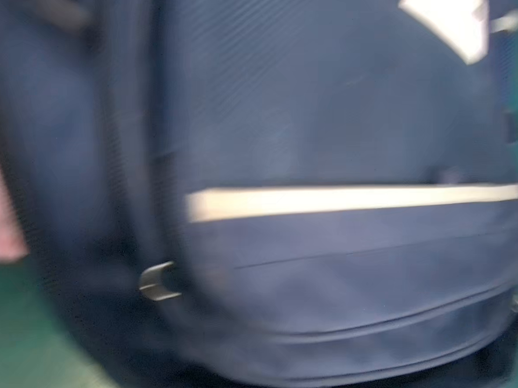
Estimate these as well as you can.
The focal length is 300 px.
Tell me how to nudge the arm so it's aiming right at the pack. Answer: Left by 0.2 centimeters and up by 5.0 centimeters
How far away along the pointing direction is the pack from the gripper fingertips? Answer: 3.5 centimeters
